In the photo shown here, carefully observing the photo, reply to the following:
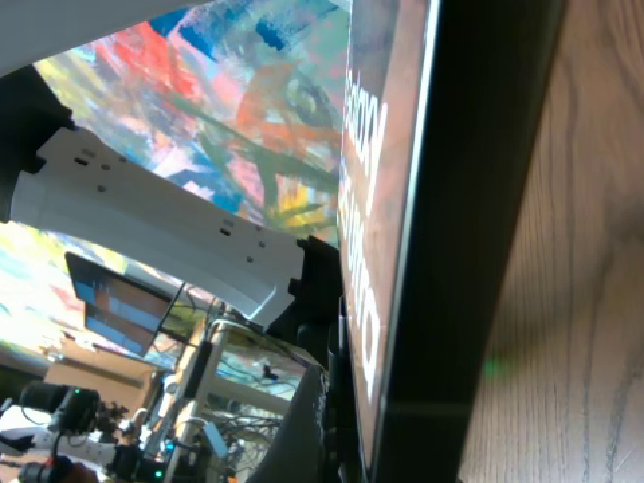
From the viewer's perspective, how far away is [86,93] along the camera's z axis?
42.83 inches

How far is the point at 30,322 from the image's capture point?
3050mm

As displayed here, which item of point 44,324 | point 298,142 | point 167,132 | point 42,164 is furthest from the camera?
point 44,324

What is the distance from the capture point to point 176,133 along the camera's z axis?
1.13 m

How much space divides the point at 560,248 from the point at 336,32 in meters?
0.61

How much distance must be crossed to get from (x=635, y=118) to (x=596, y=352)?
0.18m

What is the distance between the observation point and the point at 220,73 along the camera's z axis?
3.041ft

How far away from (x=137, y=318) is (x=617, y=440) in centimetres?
186.9

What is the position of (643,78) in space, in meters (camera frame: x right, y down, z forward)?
(0.245, -0.124, 0.322)

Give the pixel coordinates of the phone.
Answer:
[471,255]

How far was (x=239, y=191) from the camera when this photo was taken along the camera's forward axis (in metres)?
1.29

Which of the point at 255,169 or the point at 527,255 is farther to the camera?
the point at 255,169

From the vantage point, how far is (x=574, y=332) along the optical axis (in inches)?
11.42

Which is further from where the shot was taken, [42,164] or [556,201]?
[556,201]

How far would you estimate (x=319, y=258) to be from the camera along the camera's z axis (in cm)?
35.9

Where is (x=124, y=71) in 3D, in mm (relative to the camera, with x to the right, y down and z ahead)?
(-448, -385, 991)

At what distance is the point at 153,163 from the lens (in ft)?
4.15

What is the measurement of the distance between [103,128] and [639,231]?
1250mm
